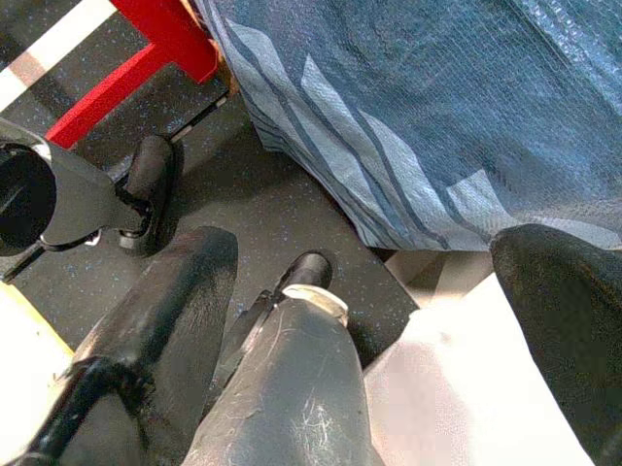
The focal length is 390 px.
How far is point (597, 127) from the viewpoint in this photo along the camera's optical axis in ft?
0.553

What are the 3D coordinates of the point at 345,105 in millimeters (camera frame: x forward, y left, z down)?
(286, -25, -90)

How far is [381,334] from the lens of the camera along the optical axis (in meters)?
0.670

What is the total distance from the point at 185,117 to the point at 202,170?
9.1 centimetres

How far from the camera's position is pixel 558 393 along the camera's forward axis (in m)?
0.077

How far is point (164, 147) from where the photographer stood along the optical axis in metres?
0.638

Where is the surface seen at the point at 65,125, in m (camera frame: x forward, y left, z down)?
(0.532, 0.334, -0.140)

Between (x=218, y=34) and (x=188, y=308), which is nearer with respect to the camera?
(x=188, y=308)

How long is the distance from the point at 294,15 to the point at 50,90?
1.945 ft

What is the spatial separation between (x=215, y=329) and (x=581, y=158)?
18.9 cm

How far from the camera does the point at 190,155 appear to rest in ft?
2.162

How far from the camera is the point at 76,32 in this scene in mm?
647

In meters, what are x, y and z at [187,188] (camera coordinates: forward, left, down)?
(0.662, 0.209, -0.067)

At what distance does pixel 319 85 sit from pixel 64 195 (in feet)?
0.872

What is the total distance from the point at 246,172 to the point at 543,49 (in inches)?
21.25

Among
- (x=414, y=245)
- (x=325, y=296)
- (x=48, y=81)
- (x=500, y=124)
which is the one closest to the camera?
(x=500, y=124)

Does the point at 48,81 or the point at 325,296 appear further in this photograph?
the point at 48,81

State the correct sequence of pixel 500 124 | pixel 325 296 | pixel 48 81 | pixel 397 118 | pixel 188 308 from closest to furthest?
pixel 188 308 < pixel 500 124 < pixel 397 118 < pixel 325 296 < pixel 48 81

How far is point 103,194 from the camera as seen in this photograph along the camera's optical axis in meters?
0.449

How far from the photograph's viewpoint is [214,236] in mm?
88

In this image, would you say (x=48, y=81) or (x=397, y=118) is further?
(x=48, y=81)

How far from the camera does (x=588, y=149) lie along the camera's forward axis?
0.180 metres

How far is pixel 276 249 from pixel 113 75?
347mm
